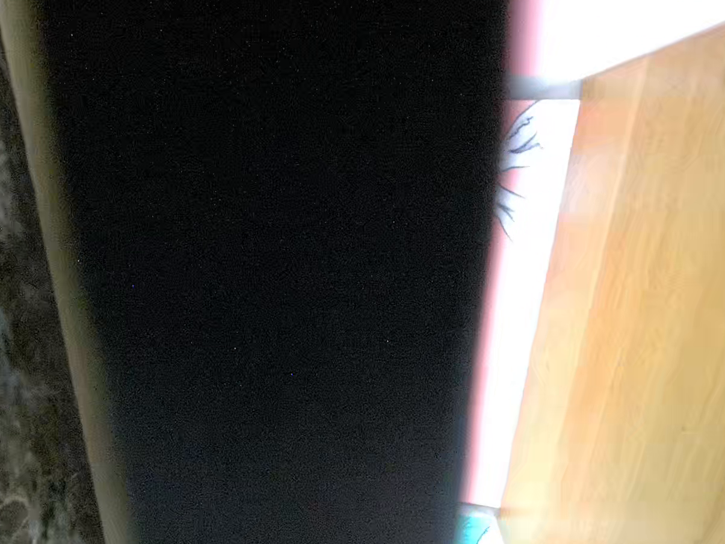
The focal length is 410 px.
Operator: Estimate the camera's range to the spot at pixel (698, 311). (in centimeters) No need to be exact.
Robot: Approximately 17 cm.
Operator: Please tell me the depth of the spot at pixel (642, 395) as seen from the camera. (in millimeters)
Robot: Estimated at 199 mm.
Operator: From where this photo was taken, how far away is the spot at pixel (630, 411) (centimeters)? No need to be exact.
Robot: Estimated at 21 cm.
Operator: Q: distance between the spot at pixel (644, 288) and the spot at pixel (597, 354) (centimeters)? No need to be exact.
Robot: Around 5 cm, point to point.
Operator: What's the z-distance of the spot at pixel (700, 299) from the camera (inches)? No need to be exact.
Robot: Around 7 in.
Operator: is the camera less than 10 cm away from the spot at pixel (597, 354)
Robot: No.
